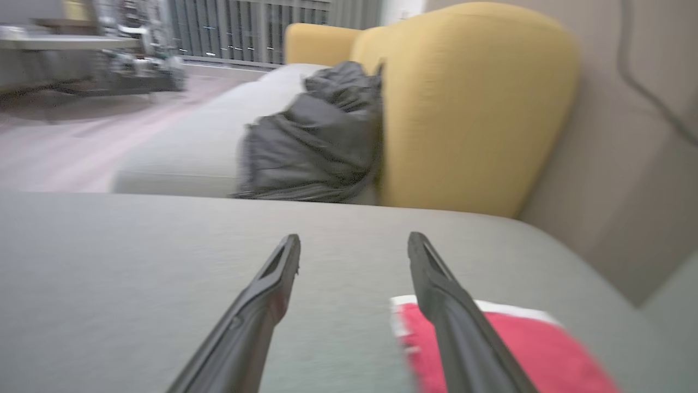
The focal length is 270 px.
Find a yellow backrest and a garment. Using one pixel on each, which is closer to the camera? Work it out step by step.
Yellow backrest: at (481, 70), depth ≈ 43.6 cm
Garment: at (311, 145), depth ≈ 52.6 cm
Compare the depths: 43.6 < 52.6
Closer: yellow backrest
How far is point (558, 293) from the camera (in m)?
0.31
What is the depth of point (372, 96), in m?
0.64
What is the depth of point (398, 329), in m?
0.24
